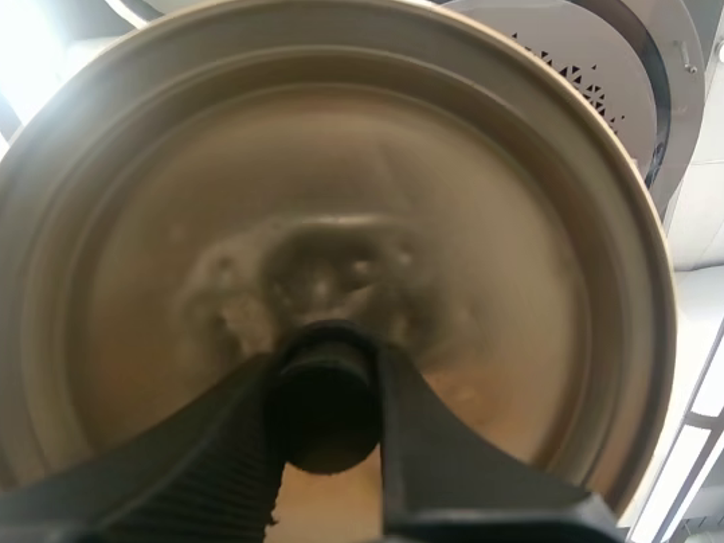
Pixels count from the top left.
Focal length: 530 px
Input: If I'm looking through this camera, how far away is the spot at [704, 468]? I need it in meters. Round it.
Output: 2.1 m.
Input: The spot at [685, 469] and the spot at [720, 526]: which is further from the camera?
Output: The spot at [720, 526].
Input: How far from the camera would you say the spot at [707, 148] is? I need it in meters. Round it.
Output: 1.8 m.
Input: How far are the spot at [707, 148] and the spot at [704, 468] from each other? I need it in meters. Round it.
Output: 1.3 m.
Input: Could you estimate how far the spot at [691, 195] is from the camera? I need it in meters. Round it.
Output: 1.9 m.
Input: I'd like the distance from the camera to the spot at [721, 136]. I need it in meters. Round it.
Output: 1.8 m.
Input: camera to the spot at [700, 374] distance pls
I need it in meters. Round it.
Output: 1.8 m.
